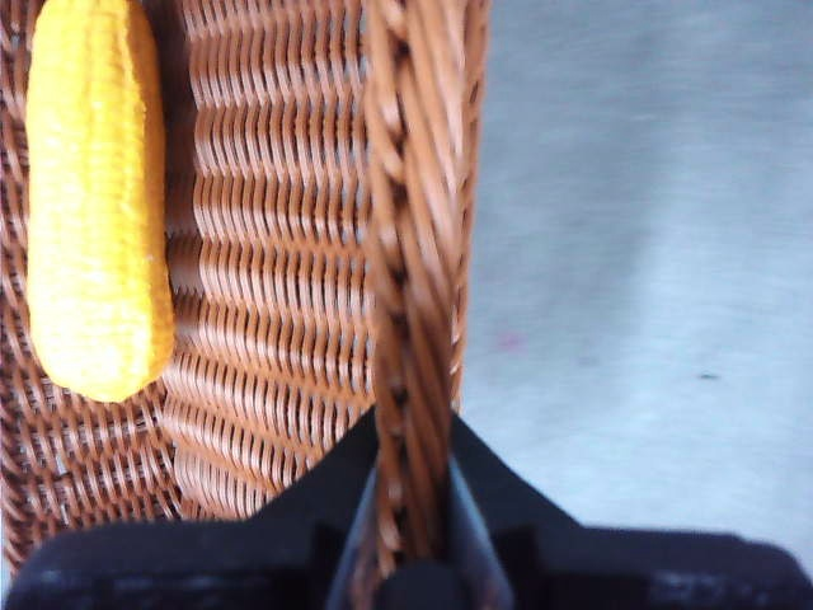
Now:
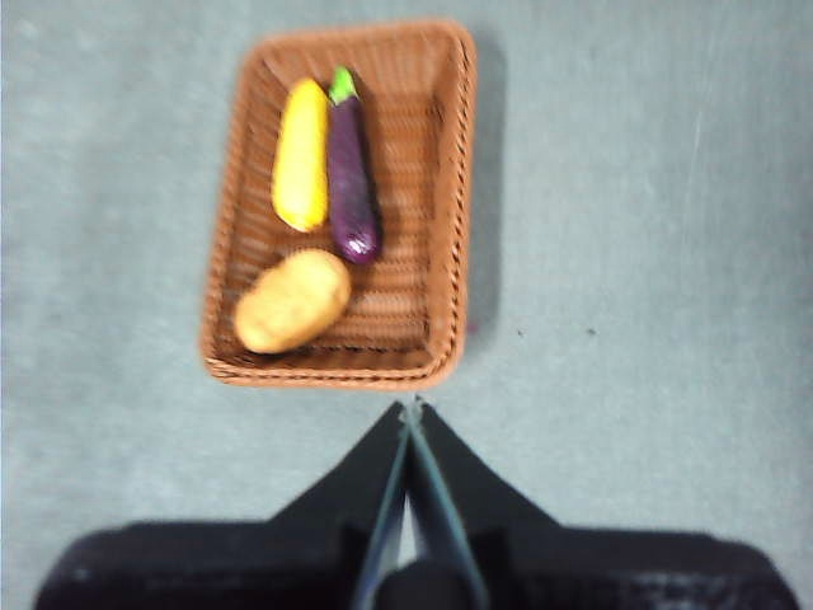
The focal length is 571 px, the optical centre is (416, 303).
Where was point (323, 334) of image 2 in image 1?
hidden
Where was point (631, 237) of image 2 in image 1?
out of view
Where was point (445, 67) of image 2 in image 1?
out of view
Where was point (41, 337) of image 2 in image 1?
out of view
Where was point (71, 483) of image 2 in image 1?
out of view
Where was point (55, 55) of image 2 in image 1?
out of view
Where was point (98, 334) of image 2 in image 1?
out of view
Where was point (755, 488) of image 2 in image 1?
out of view
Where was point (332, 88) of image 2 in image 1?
out of view
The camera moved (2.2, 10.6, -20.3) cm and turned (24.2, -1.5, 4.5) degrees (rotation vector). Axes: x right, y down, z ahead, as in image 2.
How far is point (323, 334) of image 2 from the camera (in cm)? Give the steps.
In image 1: hidden, so can't triangulate
Depth by eye ≈ 45.7 cm
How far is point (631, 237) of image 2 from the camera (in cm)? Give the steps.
In image 1: out of view, so can't triangulate
Depth by eye ≈ 44.2 cm
